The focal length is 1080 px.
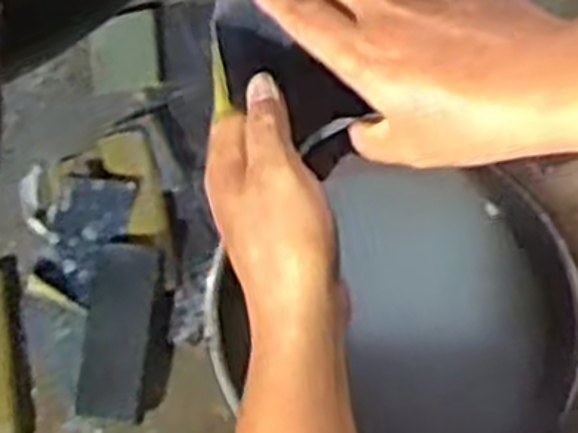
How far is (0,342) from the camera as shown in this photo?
0.922 meters

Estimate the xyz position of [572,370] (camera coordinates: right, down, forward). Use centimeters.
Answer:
(17.0, 9.2, 66.3)

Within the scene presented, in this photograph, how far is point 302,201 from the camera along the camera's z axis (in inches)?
20.66

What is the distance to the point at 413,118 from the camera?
496 mm

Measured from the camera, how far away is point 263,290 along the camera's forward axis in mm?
527

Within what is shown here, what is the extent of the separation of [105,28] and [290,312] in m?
0.534

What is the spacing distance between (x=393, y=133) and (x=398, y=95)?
0.071 ft

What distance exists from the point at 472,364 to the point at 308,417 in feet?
0.694

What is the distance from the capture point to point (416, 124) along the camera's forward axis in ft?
1.630

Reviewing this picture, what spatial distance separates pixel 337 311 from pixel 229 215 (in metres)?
0.072

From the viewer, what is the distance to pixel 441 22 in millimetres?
492

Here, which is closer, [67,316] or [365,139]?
[365,139]

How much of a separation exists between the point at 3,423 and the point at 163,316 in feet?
0.524

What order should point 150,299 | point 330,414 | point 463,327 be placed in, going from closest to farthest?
point 330,414 < point 463,327 < point 150,299

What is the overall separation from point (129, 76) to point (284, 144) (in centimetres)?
46.8

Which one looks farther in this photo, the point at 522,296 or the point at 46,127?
the point at 46,127

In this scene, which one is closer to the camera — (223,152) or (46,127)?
(223,152)

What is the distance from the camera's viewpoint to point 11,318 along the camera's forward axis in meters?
0.924

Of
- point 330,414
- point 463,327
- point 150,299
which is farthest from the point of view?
point 150,299

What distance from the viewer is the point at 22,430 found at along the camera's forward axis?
2.959 feet

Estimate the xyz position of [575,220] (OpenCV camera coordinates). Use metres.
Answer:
(0.220, 0.003, 0.843)

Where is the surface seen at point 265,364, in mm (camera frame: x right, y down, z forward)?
(-11, 70, 521)

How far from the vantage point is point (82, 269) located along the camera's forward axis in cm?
92.0
